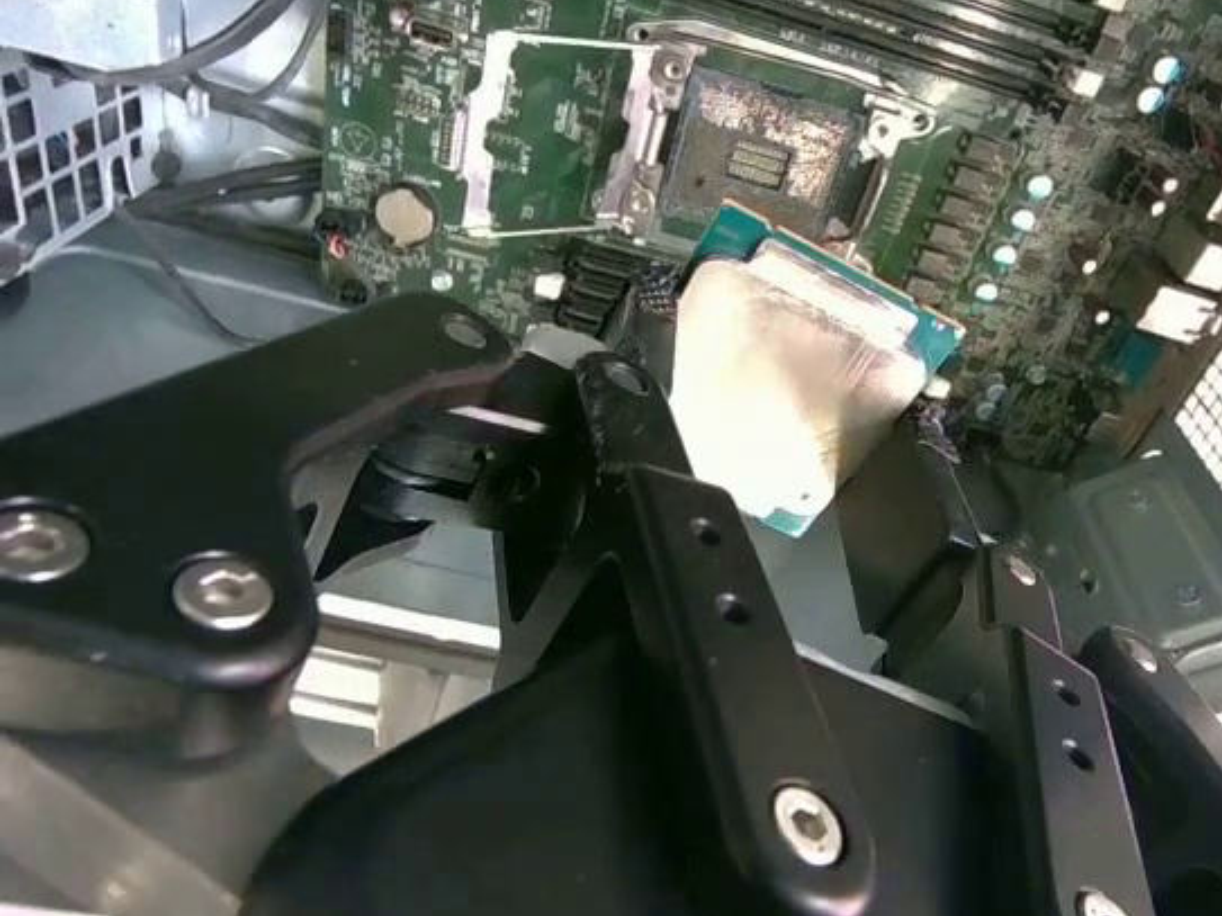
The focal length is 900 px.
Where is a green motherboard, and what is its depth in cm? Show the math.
Position in the image: (982, 97)
Endpoints: (325, 184), (1211, 184)
Size in the image = 1211 - 325 = 886 px
True size ≈ 30.1 cm
Depth = focal length · true size / size in the image = 900 · 30.1 / 886 = 30.6 cm
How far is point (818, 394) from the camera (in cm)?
14.5
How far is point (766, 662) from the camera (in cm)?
7.4
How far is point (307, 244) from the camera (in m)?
0.334
